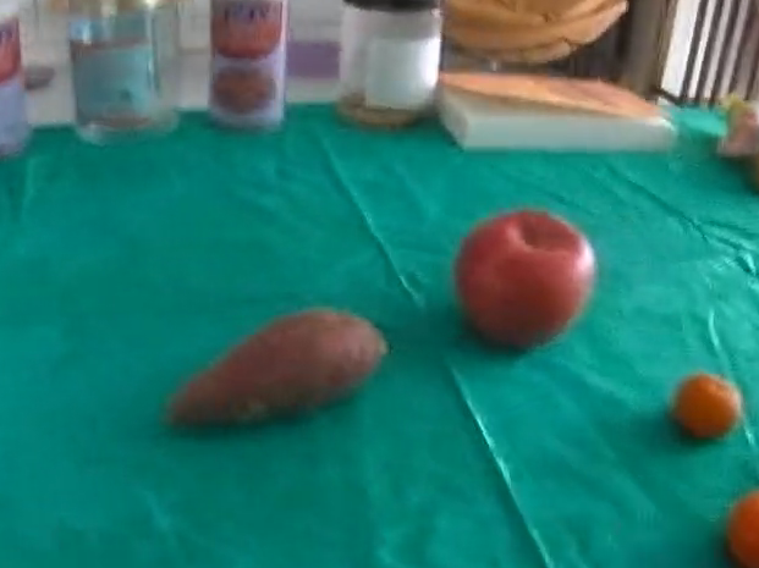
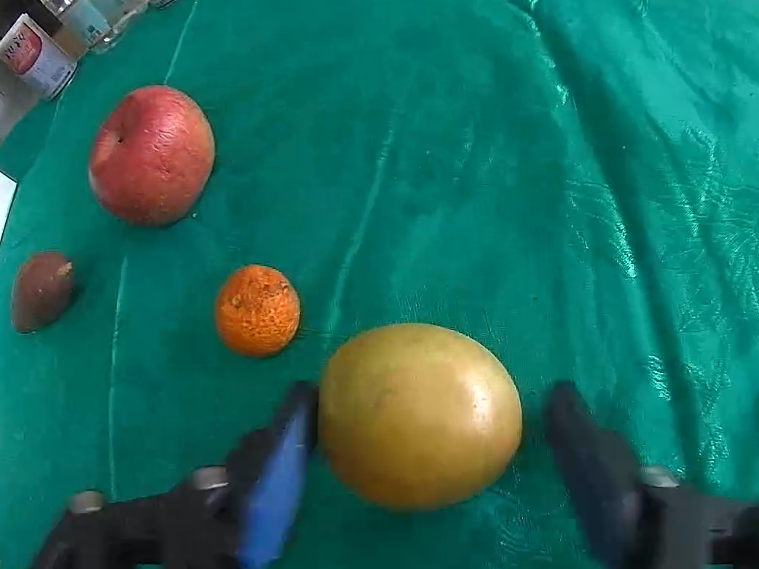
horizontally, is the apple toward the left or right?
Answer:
left
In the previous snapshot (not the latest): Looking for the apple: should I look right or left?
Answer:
right
